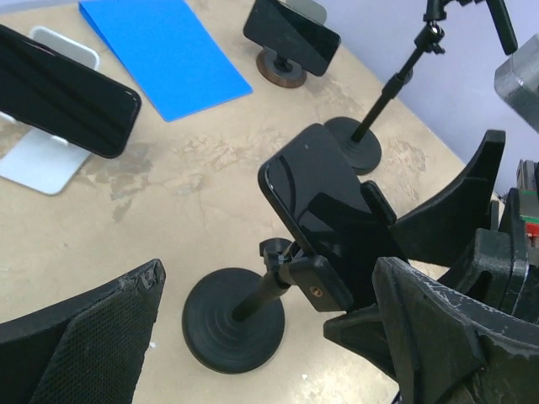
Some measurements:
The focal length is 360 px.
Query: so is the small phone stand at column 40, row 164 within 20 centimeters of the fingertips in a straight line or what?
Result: No.
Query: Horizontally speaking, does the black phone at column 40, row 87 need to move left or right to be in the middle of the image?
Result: Right.
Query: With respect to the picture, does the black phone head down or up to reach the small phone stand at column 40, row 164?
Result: Down.
